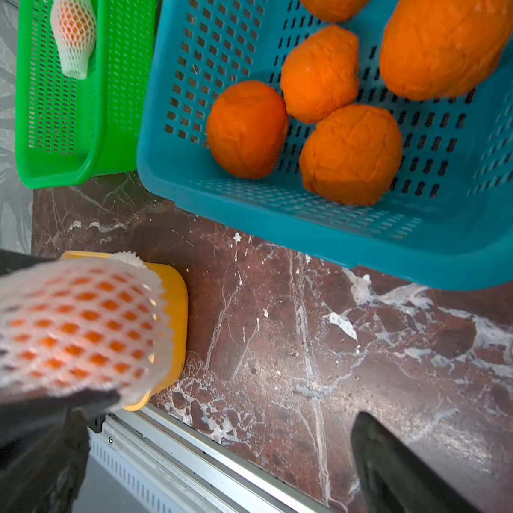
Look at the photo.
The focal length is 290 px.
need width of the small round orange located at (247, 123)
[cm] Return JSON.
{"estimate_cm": 6.6}
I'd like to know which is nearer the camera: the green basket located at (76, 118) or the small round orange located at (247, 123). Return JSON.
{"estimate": "small round orange"}
